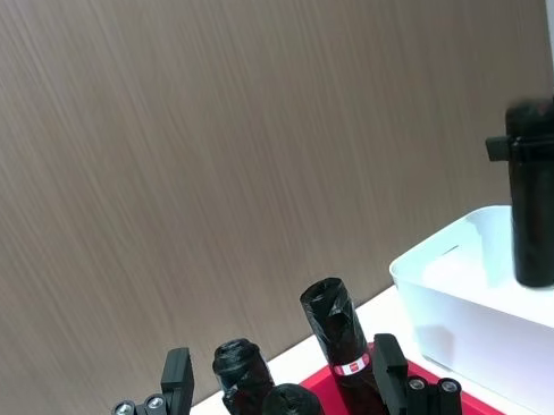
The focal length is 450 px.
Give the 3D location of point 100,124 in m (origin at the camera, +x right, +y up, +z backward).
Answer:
(-0.192, 0.091, -0.479)

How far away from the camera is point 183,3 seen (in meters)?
0.503

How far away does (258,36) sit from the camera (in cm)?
54.9

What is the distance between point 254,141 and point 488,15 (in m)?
0.453

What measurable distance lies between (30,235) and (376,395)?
15.03 inches

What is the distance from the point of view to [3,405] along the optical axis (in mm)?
467

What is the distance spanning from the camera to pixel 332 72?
0.602 metres

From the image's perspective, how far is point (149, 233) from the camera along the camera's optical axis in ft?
1.698

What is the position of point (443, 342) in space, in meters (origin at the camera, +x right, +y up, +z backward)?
(0.175, -0.143, -0.474)

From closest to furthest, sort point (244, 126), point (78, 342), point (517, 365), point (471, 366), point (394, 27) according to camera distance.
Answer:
1. point (517, 365)
2. point (471, 366)
3. point (78, 342)
4. point (244, 126)
5. point (394, 27)

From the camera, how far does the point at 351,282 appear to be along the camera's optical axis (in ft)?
2.174

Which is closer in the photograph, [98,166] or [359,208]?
[98,166]

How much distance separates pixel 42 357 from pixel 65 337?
0.031 m

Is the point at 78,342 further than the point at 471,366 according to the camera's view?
Yes

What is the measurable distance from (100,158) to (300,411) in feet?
1.132

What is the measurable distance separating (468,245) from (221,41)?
398 mm

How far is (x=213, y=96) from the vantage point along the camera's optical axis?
0.533 meters

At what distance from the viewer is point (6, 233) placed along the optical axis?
450 millimetres

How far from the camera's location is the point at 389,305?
650 mm

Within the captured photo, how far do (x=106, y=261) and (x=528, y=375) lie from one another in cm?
43.5

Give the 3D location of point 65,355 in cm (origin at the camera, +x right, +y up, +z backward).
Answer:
(-23.7, -16.6, -49.0)

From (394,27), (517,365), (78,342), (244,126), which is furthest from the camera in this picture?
(394,27)

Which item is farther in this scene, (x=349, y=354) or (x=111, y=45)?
(x=111, y=45)
